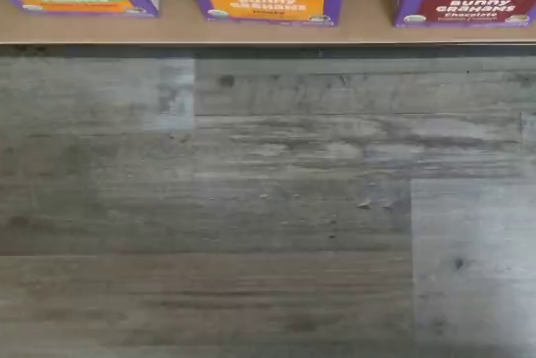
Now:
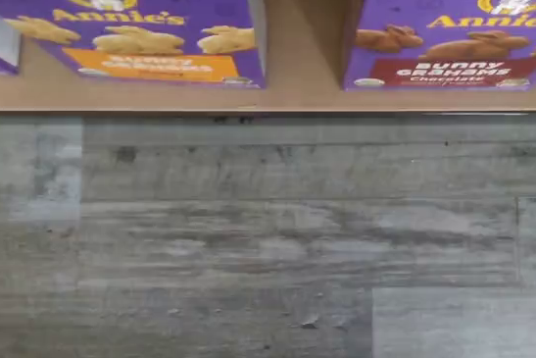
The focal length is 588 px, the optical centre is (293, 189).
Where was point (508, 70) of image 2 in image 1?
[513, 7]
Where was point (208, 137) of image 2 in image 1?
[287, 68]
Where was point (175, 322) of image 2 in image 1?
[265, 203]
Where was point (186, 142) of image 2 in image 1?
[271, 72]
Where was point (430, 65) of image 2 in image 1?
[460, 2]
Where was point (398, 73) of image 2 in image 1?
[437, 9]
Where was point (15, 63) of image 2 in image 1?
[157, 8]
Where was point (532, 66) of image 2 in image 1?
[530, 3]
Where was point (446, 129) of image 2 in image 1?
[467, 61]
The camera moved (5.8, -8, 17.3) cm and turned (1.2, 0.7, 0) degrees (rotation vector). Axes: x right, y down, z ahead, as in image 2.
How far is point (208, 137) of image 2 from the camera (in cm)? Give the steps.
Same point in image 1: (287, 68)
Lens distortion: small
With the camera's turn undone = (287, 68) rotated by (-1.2, -0.7, 0) degrees = (280, 81)
Disparity in x = 280 − 208 = 72 px
Pixels from centre = 280 − 293 = -13 px
Depth = (focal length × move right − pixels from centre × move ahead) / disparity = (588 × 5.8 − (-13) × 17.3) / 72 = (3410.4 − (-224.9)) / 72 = 3635.3 / 72 = 50.5 cm
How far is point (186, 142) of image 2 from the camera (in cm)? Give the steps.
Same point in image 1: (271, 72)
Lens distortion: small
With the camera's turn undone = (271, 72) rotated by (-1.2, -0.7, 0) degrees = (264, 85)
Disparity in x = 264 − 186 = 78 px
Pixels from centre = 264 − 293 = -29 px
Depth = (focal length × move right − pixels from centre × move ahead) / disparity = (588 × 5.8 − (-29) × 17.3) / 78 = (3410.4 − (-501.7)) / 78 = 3912.1 / 78 = 50.2 cm
